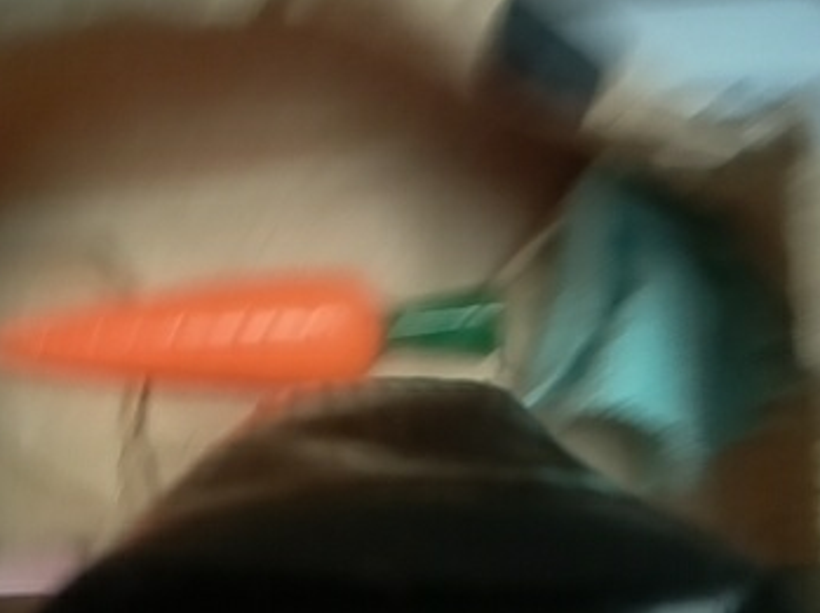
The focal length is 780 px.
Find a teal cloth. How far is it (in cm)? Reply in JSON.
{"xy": [666, 341], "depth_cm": 16.8}
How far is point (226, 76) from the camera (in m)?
0.185
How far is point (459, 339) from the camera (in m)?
0.209
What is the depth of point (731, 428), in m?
0.209
